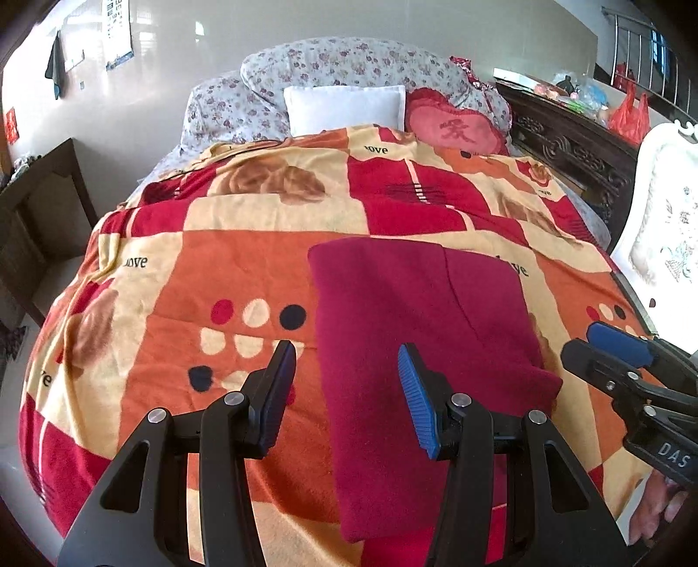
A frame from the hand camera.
- Point to a dark red garment, then give the depth in cm. Answer n/a if you can't see it.
- (419, 331), 17.8cm
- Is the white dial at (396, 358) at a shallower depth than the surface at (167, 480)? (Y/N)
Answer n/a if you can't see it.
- n/a
